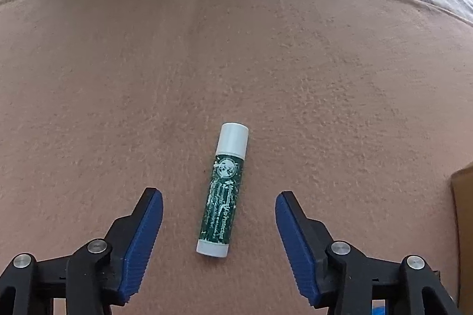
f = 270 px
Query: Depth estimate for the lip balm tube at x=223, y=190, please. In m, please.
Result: 0.130
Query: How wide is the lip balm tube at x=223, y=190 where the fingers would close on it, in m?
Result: 0.015
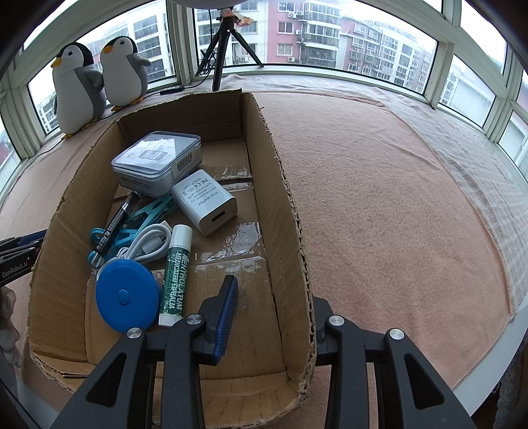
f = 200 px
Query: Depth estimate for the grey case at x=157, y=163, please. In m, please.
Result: 0.142
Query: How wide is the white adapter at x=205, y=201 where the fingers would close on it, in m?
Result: 0.036
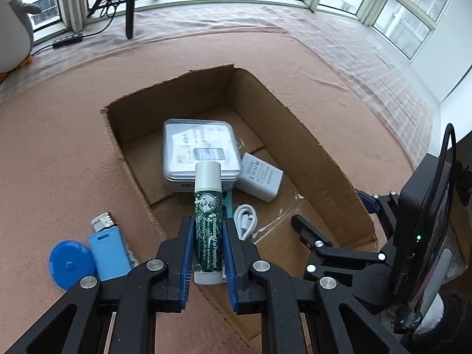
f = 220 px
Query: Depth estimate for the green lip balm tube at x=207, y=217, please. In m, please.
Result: 0.114
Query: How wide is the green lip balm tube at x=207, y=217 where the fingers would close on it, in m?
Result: 0.014
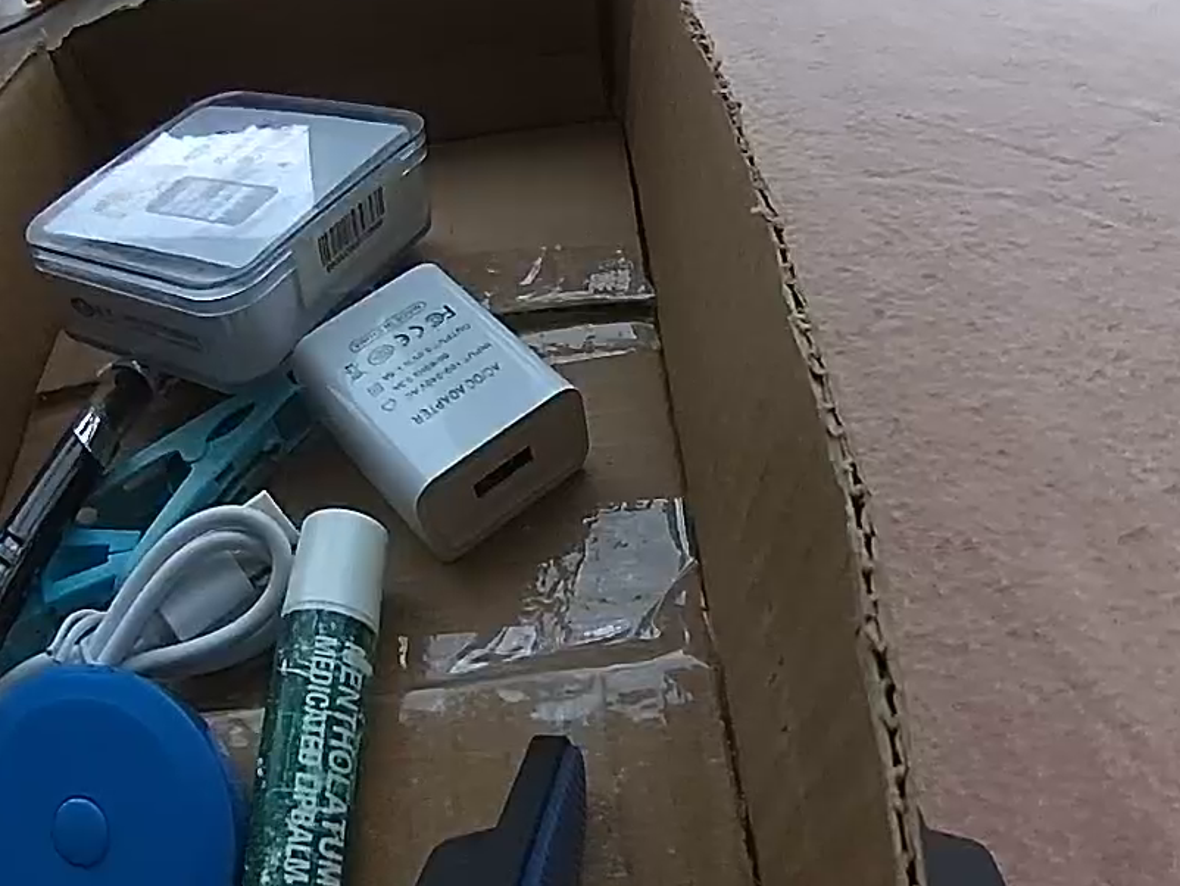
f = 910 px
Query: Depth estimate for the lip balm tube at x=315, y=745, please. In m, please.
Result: 0.116
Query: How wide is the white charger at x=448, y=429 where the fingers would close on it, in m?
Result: 0.036
